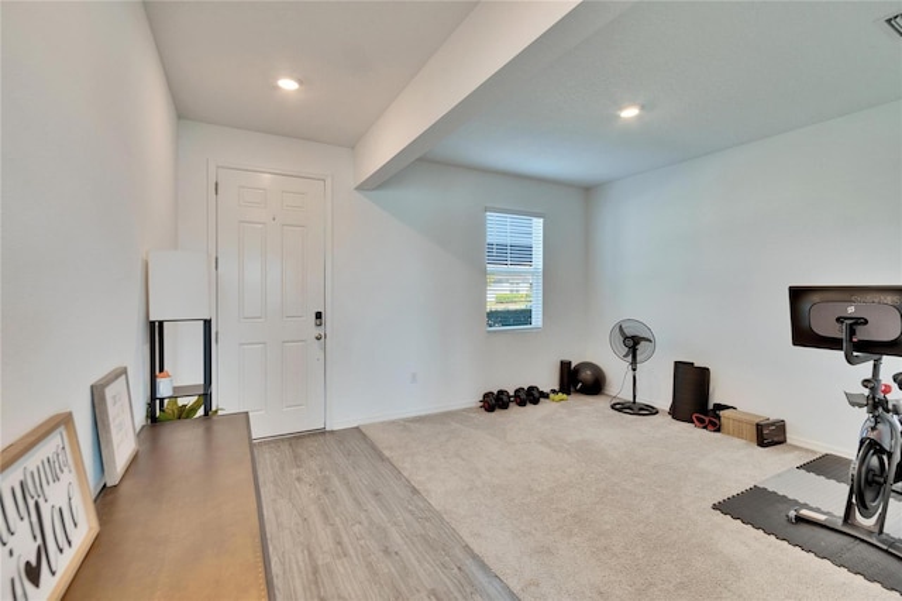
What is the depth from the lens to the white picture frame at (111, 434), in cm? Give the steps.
Opposite edges: (106, 373), (121, 479)
Physical size parallel to the image plane ~ 35.0 cm
Size in the image = sqrt((121 - 106)**2 + (479 - 373)**2) = 107 px
Focal length ~ 420 px
Depth = focal length * physical size / size in the image = 420 * 35.0 / 107 = 137.4 cm
